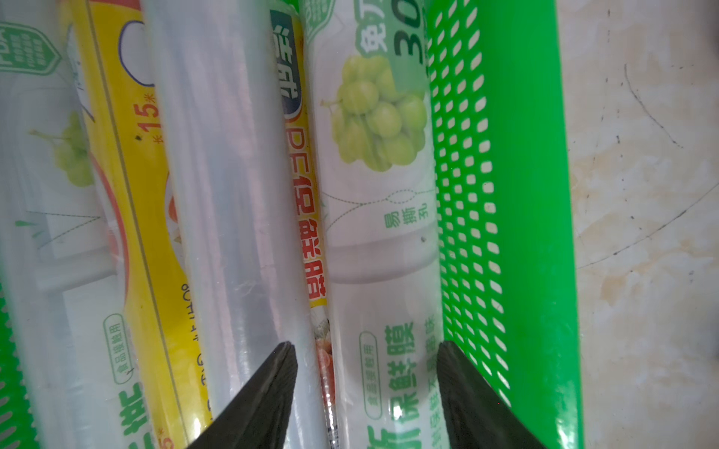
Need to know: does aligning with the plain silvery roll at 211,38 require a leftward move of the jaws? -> yep
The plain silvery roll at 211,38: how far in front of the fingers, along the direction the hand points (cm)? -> roughly 3.4 cm
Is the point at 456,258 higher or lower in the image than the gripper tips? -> higher
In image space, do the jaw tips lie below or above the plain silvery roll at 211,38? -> below
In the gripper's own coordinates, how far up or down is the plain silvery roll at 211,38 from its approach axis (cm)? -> up 9.9 cm
